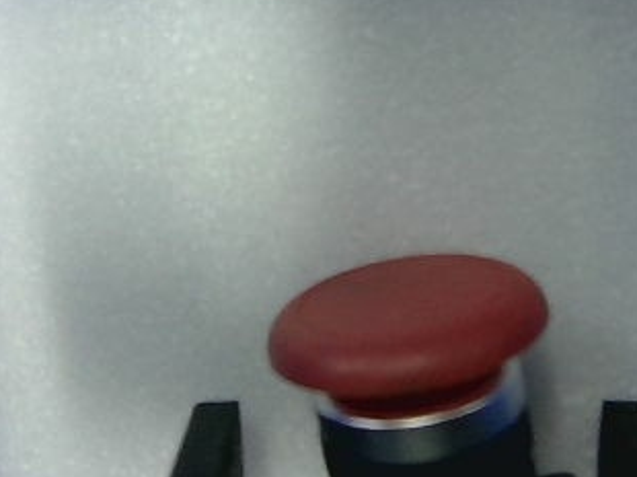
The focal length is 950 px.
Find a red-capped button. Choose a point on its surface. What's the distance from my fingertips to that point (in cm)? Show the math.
Where the fingertips would meet: at (432, 448), depth ≈ 16.0 cm
Red-capped button: at (409, 334), depth ≈ 11.7 cm
Ahead = object depth − fingertip depth = 11.7 − 16.0 = -4.3 cm
Right of the fingertips ≈ -0.6 cm
Down from the fingertips ≈ -2.9 cm
Total distance = √(ahead² + right² + down²) = √((-4.3)² + (-0.6)² + (-2.9)²) = 5.2 cm
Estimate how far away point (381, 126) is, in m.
0.149
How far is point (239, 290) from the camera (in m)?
0.152
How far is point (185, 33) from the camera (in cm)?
14.9
